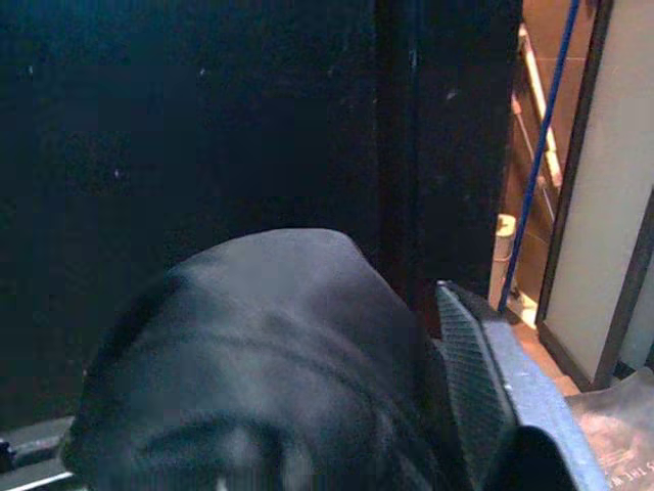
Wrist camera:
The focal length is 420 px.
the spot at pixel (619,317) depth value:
89cm
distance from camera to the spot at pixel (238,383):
7cm
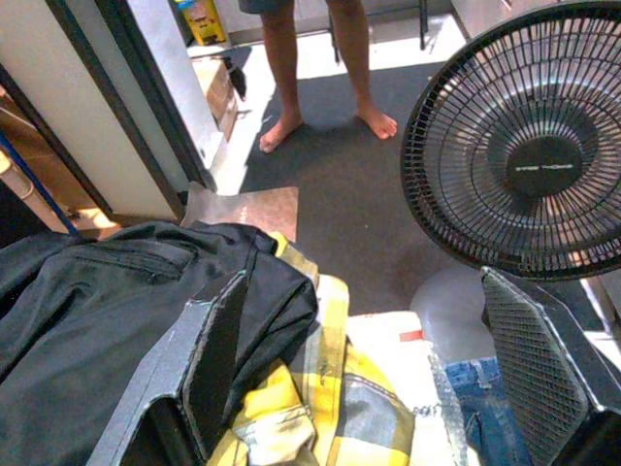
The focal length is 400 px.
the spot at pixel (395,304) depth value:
89cm
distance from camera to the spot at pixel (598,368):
7cm
